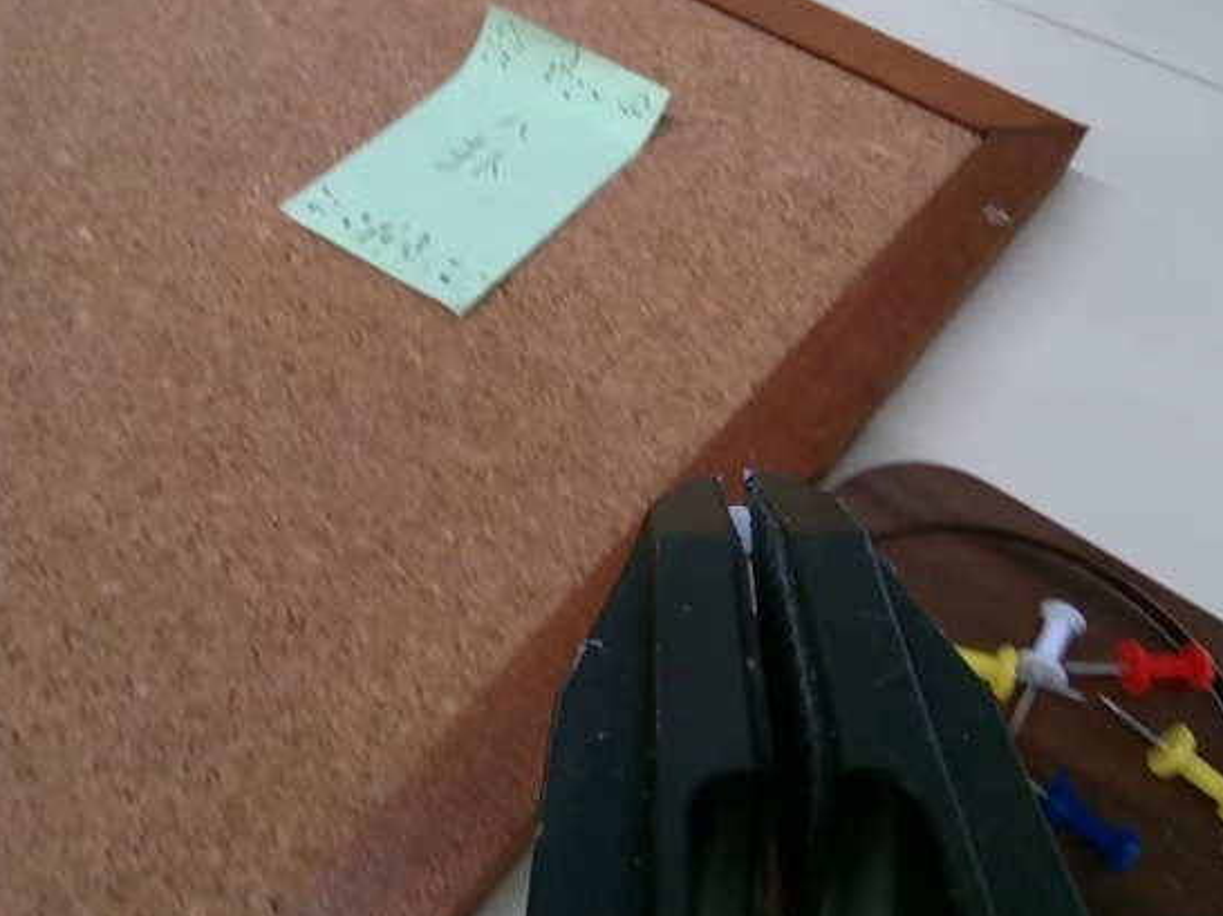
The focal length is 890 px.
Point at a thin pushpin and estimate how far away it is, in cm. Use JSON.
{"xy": [1136, 668], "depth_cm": 13.4}
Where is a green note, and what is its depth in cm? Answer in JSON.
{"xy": [455, 193], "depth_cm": 18.7}
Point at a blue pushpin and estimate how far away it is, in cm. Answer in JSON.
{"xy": [1116, 843], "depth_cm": 12.0}
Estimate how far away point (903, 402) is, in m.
0.17
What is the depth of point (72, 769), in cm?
12.3
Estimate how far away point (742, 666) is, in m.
0.07
